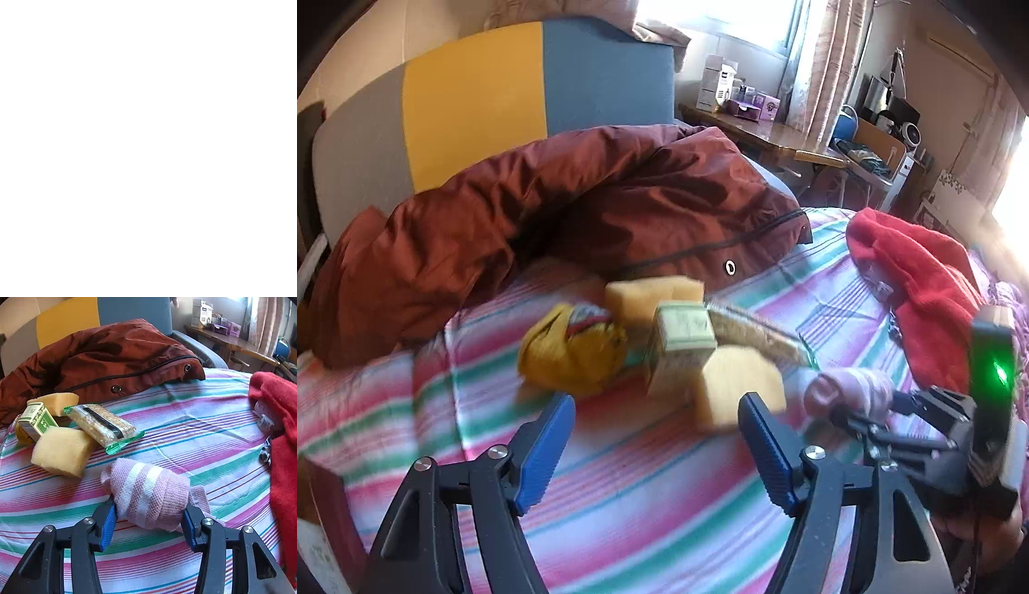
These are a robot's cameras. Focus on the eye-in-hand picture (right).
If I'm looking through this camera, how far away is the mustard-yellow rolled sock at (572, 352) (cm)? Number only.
16.8
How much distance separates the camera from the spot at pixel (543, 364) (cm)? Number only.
16.9
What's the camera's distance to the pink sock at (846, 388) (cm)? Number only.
17.2
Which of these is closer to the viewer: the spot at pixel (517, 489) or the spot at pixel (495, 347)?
spot at pixel (517, 489)
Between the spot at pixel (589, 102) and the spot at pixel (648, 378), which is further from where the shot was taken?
spot at pixel (589, 102)
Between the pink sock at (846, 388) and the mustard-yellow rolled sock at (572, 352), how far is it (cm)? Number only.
19.7
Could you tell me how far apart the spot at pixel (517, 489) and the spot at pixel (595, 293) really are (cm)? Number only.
20.1
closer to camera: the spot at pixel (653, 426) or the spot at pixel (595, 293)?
spot at pixel (653, 426)
